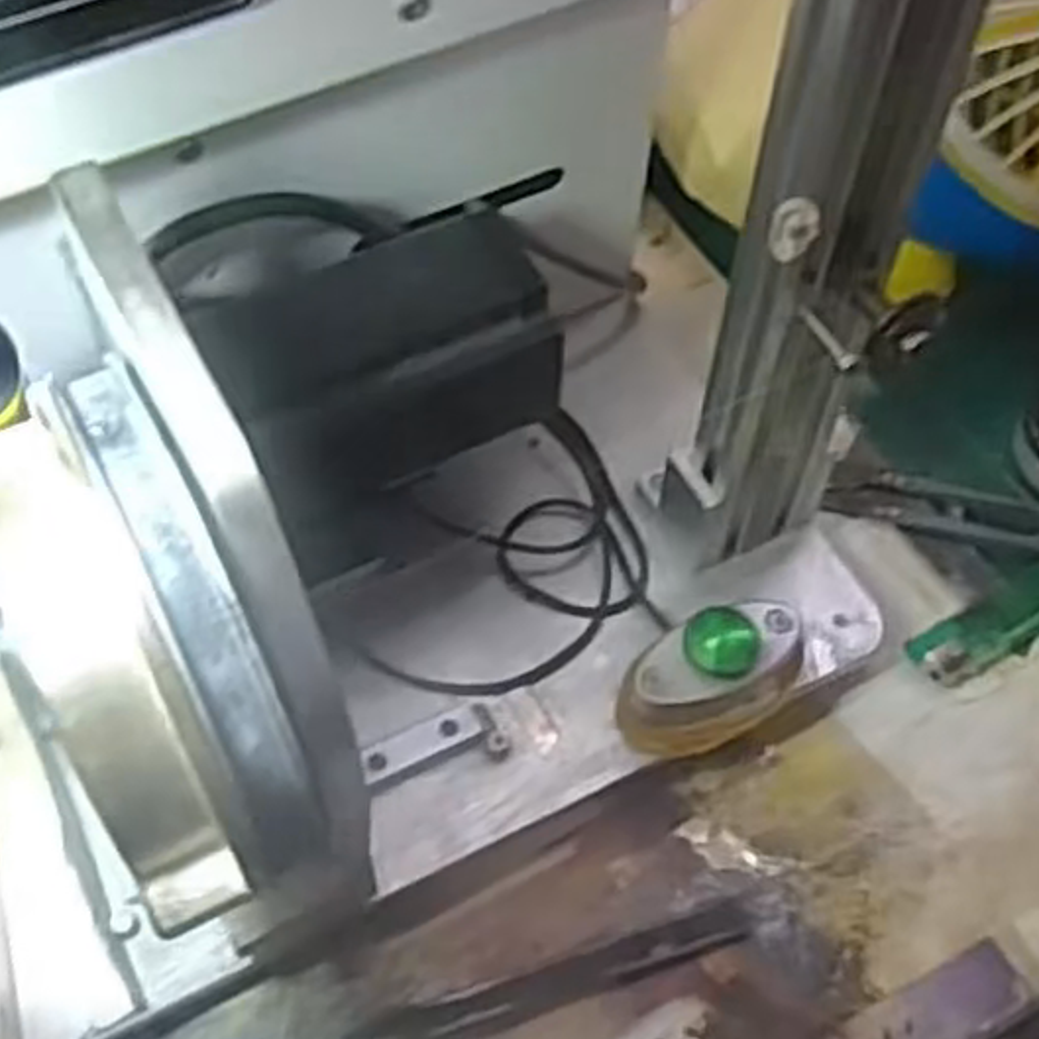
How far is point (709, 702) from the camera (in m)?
0.40
